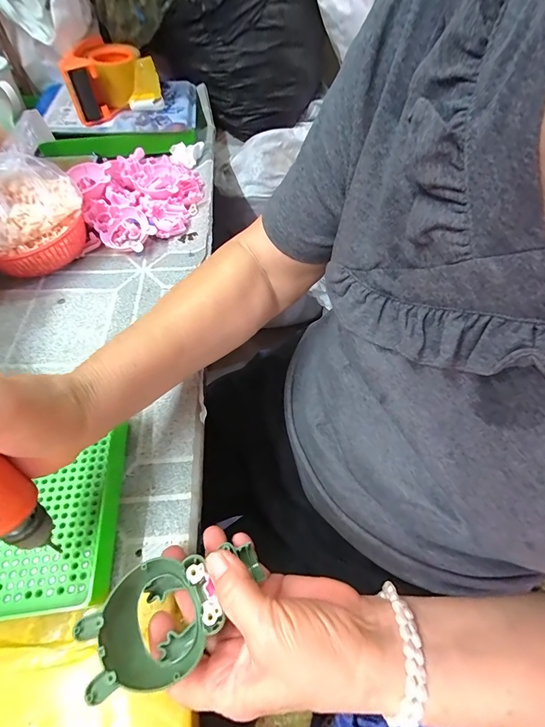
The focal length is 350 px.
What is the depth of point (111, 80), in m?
0.50
